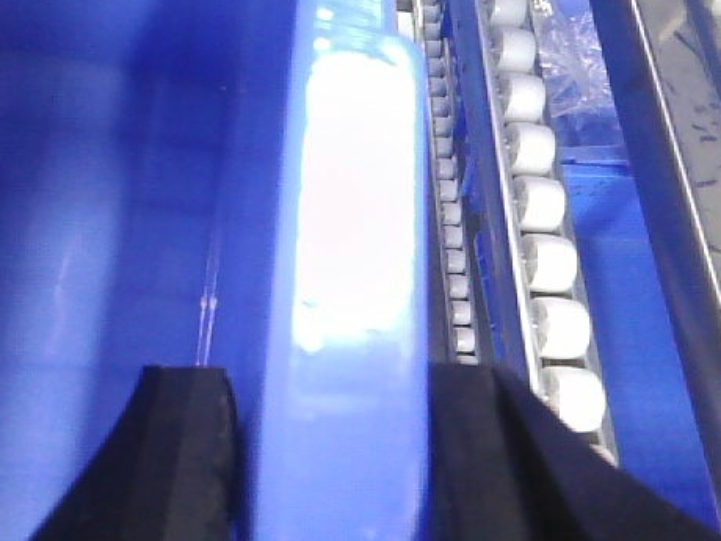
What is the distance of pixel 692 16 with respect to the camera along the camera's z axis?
499 millimetres

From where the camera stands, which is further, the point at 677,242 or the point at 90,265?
the point at 677,242

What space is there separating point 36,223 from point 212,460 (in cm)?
21.0

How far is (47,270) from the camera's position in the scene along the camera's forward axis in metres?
0.27

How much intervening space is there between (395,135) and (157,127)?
206mm

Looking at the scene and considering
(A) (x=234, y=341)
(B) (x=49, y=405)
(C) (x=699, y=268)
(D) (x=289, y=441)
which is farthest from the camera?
(C) (x=699, y=268)

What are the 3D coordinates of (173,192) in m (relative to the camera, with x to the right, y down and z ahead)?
(-0.071, -0.030, 0.289)

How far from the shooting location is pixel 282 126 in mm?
111

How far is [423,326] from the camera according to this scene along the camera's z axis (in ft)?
0.33

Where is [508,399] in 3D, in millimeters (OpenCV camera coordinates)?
(19, 17, 105)

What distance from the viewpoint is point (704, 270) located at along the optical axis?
0.40 m

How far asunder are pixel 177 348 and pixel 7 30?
135mm

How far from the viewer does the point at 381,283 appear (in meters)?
0.10

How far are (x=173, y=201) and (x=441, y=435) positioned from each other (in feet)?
0.69

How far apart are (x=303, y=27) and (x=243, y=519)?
7.1 centimetres

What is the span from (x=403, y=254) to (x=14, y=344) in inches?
7.84

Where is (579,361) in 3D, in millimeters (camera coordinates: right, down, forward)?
(109, 45, 400)

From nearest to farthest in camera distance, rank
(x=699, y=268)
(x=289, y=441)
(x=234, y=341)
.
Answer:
(x=289, y=441) → (x=234, y=341) → (x=699, y=268)

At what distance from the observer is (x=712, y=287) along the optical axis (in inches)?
15.55

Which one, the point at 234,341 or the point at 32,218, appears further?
the point at 32,218

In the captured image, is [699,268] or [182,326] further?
[699,268]

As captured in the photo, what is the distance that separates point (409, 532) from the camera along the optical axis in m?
0.09

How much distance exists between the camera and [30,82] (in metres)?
0.29
